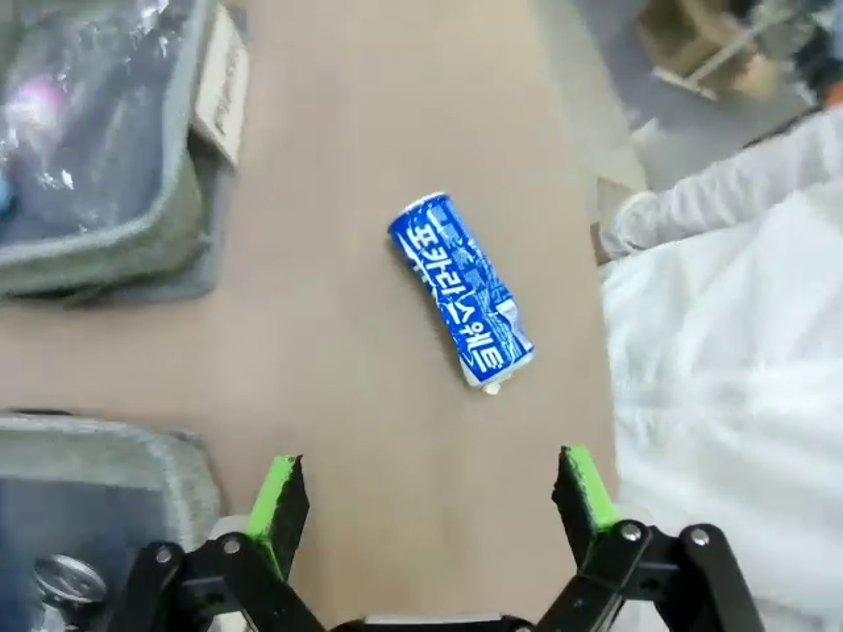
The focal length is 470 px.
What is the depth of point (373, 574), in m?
0.290
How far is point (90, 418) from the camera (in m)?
0.254
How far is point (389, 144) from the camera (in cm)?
35.9
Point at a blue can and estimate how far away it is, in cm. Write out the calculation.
Position in the image: (476, 303)
Edges: (417, 201), (509, 374)
Apparent size = √((509 - 417)² + (374 - 201)²) = 196 px
Actual size ≈ 12.6 cm
Distance from the camera = focal length · actual size / apparent size = 470 · 12.6 / 196 = 30.2 cm
